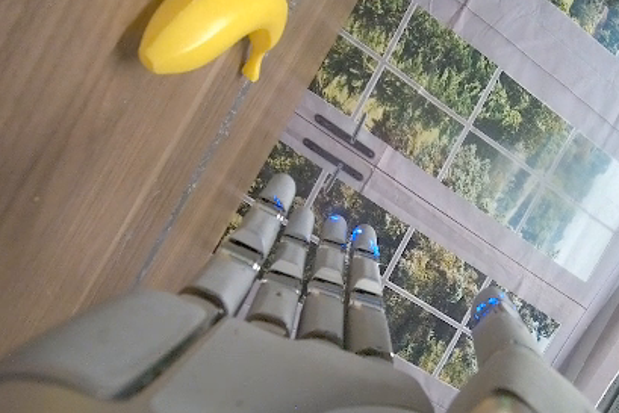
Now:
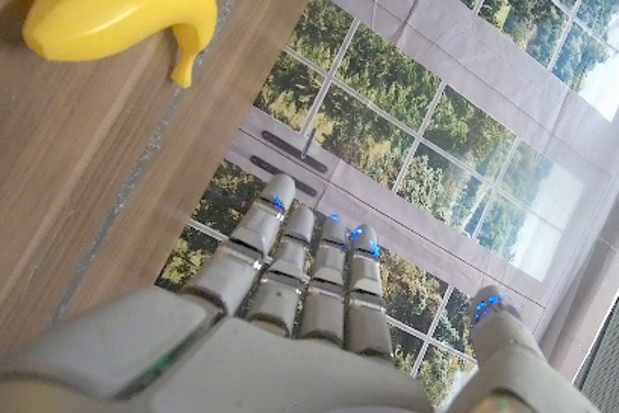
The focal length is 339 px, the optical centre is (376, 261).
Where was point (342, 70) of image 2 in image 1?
[396, 54]
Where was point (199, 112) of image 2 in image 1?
[261, 100]
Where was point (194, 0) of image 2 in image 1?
[269, 9]
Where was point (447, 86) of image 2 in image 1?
[502, 73]
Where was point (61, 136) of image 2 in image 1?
[155, 130]
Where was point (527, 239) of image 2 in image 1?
[574, 237]
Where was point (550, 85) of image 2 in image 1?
[616, 74]
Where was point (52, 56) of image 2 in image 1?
[158, 71]
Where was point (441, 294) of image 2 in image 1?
[477, 285]
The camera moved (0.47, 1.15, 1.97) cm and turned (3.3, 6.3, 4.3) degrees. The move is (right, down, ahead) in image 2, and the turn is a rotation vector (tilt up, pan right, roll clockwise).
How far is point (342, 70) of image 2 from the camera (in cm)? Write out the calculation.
In image 1: (396, 54)
Lens distortion: small, but non-square pixels can throw off triangulation
Estimated depth ≈ 63.5 cm
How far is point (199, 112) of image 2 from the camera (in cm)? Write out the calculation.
In image 1: (261, 100)
Lens distortion: small, but non-square pixels can throw off triangulation
Estimated depth ≈ 40.0 cm
